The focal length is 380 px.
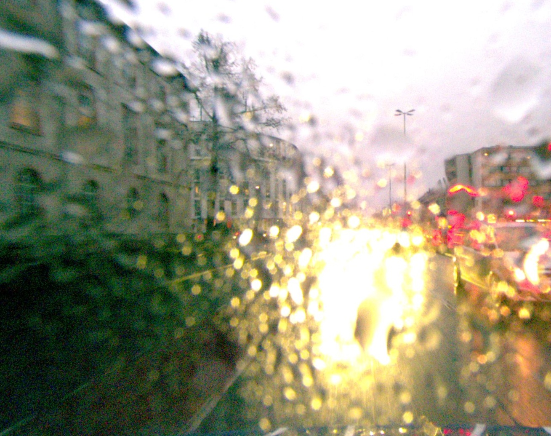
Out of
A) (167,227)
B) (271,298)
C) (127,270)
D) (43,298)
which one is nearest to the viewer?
(271,298)

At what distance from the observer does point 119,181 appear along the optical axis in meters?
23.3

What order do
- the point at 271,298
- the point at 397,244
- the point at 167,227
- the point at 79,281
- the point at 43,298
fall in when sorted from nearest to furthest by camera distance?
1. the point at 271,298
2. the point at 43,298
3. the point at 79,281
4. the point at 397,244
5. the point at 167,227

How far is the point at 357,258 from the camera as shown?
1961cm

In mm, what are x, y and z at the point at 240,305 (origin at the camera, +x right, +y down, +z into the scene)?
(-696, 2015, 9042)

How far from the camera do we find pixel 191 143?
26.5 meters

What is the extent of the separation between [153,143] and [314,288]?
19.8 meters

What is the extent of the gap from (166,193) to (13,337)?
21277mm

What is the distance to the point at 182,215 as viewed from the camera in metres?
30.4

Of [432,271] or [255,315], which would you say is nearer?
[255,315]

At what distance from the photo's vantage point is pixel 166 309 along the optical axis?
361 inches

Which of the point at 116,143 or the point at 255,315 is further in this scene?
the point at 116,143

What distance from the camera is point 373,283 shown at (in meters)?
11.2

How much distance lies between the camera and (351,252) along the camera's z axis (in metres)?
19.7

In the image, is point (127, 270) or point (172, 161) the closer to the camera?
point (127, 270)

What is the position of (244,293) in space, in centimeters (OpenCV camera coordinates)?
(-71, 207, 1069)

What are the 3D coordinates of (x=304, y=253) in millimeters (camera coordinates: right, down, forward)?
(2364, 2534, 27143)

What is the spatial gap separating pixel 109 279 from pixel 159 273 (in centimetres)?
204

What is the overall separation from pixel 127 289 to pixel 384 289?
7.33 m

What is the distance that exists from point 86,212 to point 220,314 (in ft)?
41.1

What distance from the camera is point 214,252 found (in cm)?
2461

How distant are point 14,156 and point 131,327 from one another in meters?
12.5

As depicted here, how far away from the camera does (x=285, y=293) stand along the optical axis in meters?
10.1
